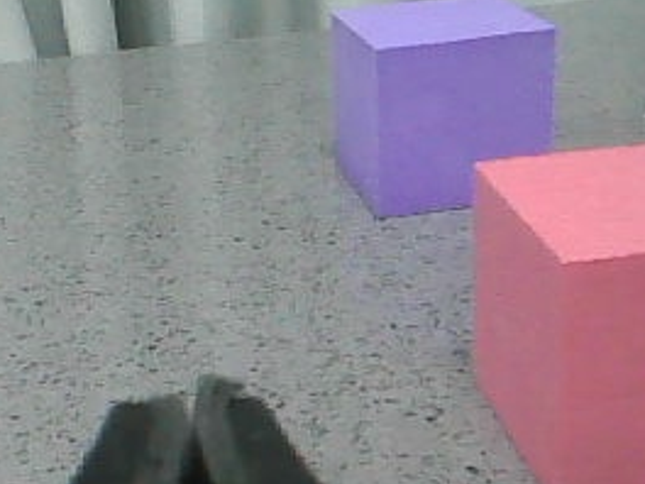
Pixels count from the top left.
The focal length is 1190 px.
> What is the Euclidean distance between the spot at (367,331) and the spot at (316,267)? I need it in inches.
1.8
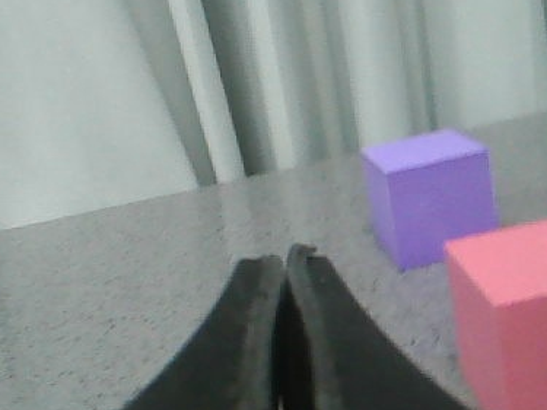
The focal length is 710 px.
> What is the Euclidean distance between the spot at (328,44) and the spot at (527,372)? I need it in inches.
18.7
